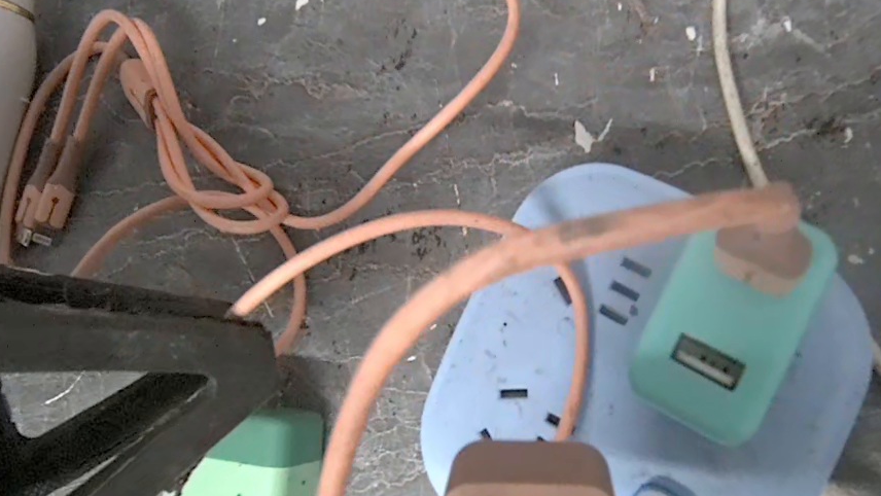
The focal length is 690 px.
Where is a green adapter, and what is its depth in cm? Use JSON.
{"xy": [727, 321], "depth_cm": 12.3}
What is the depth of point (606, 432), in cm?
17.2
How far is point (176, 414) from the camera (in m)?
0.161
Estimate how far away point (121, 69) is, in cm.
24.0
